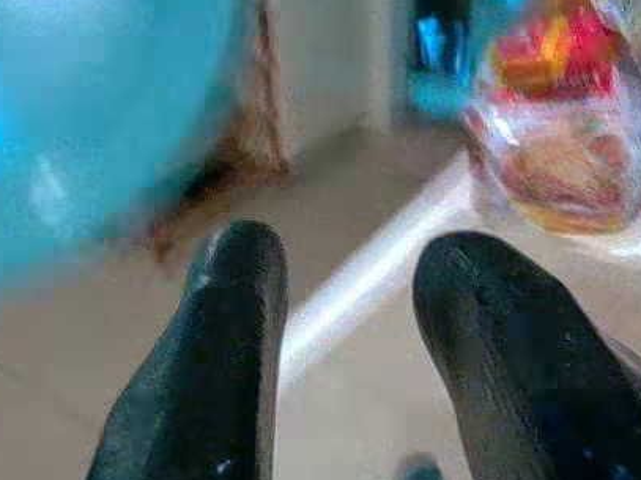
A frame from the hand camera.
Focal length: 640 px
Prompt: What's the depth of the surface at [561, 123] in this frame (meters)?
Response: approx. 0.354 meters

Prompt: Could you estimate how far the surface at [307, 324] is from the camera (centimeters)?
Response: approx. 32.1 centimeters

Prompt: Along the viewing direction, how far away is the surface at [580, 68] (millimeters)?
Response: approx. 341 millimeters

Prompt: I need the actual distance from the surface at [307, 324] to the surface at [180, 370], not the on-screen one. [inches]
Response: approx. 10.2 inches

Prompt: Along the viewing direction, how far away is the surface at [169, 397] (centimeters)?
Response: approx. 6.2 centimeters

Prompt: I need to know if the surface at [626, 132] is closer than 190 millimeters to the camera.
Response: no

